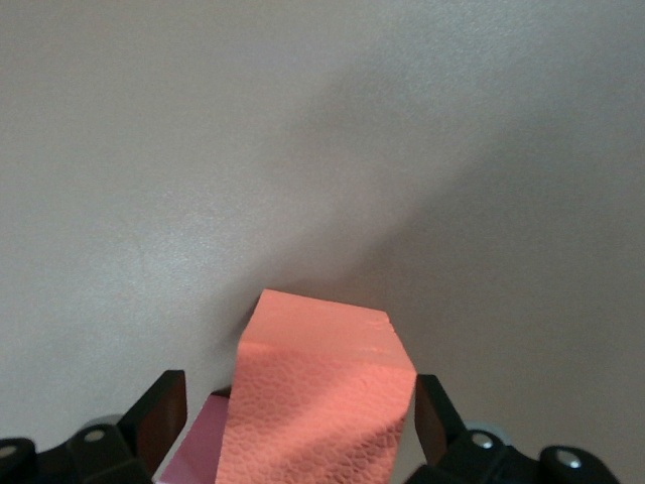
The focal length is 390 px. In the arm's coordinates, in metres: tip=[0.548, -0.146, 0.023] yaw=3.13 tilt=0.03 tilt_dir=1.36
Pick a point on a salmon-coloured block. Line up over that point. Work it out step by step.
Salmon-coloured block: pixel (324, 380)
Going straight down, the gripper lands at: (301, 394)
Gap right in the picture ≈ 0.010 m
Gap up in the picture ≈ 0.022 m
Picture right, in the arm's axes = (cos(yaw), sin(yaw)) = (cos(3.13), sin(3.13)) = (-1.000, 0.012)
Picture up, in the arm's axes = (-sin(yaw), cos(yaw)) = (-0.012, -1.000)
Move = gap right × picture right + gap up × picture up = 0.010 × (-1.000, 0.012) + 0.022 × (-0.012, -1.000) = (-0.010, -0.022) m
Goal = tip + move = (0.548, -0.146) + (-0.010, -0.022) = (0.538, -0.168) m
Distance to move = √((-0.010)² + (-0.022)²) = 0.024 m
Already lined up (within 0.02 m)? 0.024 ≥ 0.02, so no
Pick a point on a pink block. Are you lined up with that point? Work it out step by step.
Pink block: pixel (194, 463)
Going straight down, the gripper lands at: (301, 394)
Gap right in the picture ≈ -0.042 m
Gap up in the picture ≈ -0.019 m
Picture right, in the arm's axes = (cos(yaw), sin(yaw)) = (cos(3.13), sin(3.13)) = (-1.000, 0.012)
Picture up, in the arm's axes = (-sin(yaw), cos(yaw)) = (-0.012, -1.000)
Move = gap right × picture right + gap up × picture up = -0.042 × (-1.000, 0.012) + (-0.019) × (-0.012, -1.000) = (0.042, 0.018) m
Goal = tip + move = (0.548, -0.146) + (0.042, 0.018) = (0.590, -0.128) m
Distance to move = √(0.042² + 0.018²) = 0.046 m
Lined up (within 0.02 m)? 0.046 ≥ 0.02, so no
